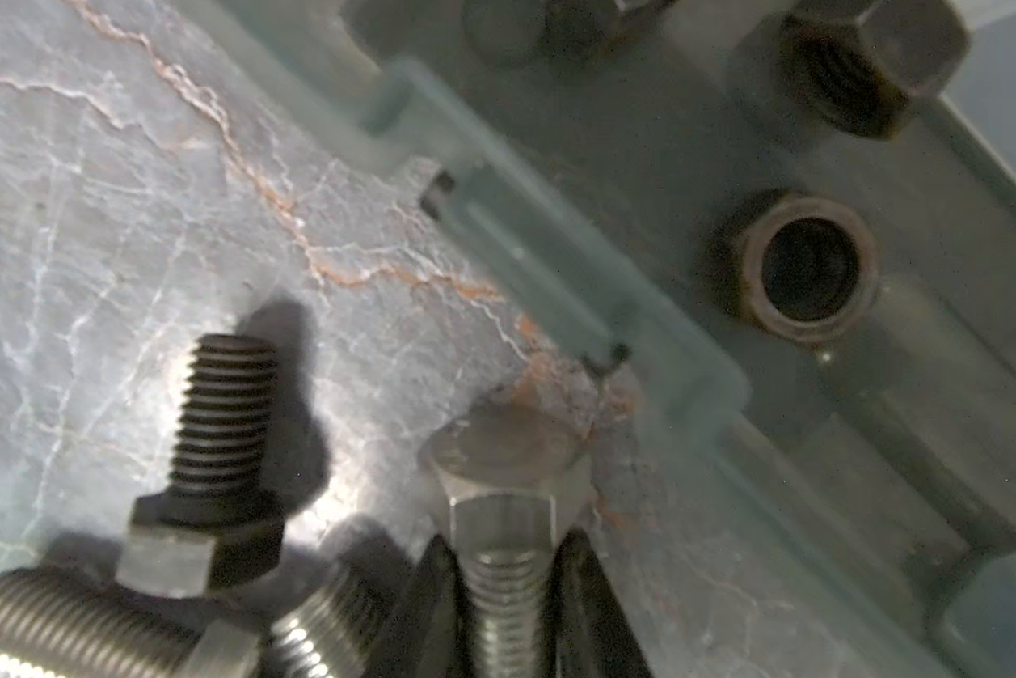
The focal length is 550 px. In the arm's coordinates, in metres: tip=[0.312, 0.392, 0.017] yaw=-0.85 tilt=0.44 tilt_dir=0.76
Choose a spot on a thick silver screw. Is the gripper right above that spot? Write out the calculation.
Thick silver screw: at (87, 663)
Spot straight below the gripper: (500, 571)
Gap right in the image ≈ -0.066 m
Gap up in the image ≈ -0.010 m
Image right, in the arm's axes = (cos(yaw), sin(yaw)) = (cos(-0.85), sin(-0.85)) = (0.660, -0.751)
Image up, in the arm's axes = (-sin(yaw), cos(yaw)) = (0.751, 0.660)
Move = gap right × image right + gap up × image up = -0.066 × (0.660, -0.751) + (-0.010) × (0.751, 0.660) = (-0.051, 0.043) m
Target = tip + move = (0.312, 0.392) + (-0.051, 0.043) = (0.261, 0.435) m
Length of the move = √((-0.051)² + 0.043²) = 0.067 m
Lined up (within 0.02 m)? 0.067 ≥ 0.02, so no
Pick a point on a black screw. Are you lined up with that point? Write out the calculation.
Black screw: at (212, 461)
Spot straight below the gripper: (500, 571)
Gap right in the image ≈ -0.044 m
Gap up in the image ≈ 0.023 m
Image right, in the arm's axes = (cos(yaw), sin(yaw)) = (cos(-0.85), sin(-0.85)) = (0.660, -0.751)
Image up, in the arm's axes = (-sin(yaw), cos(yaw)) = (0.751, 0.660)
Move = gap right × image right + gap up × image up = -0.044 × (0.660, -0.751) + 0.023 × (0.751, 0.660) = (-0.012, 0.048) m
Target = tip + move = (0.312, 0.392) + (-0.012, 0.048) = (0.300, 0.440) m
Length of the move = √((-0.012)² + 0.048²) = 0.049 m
Lined up (within 0.02 m)? 0.049 ≥ 0.02, so no
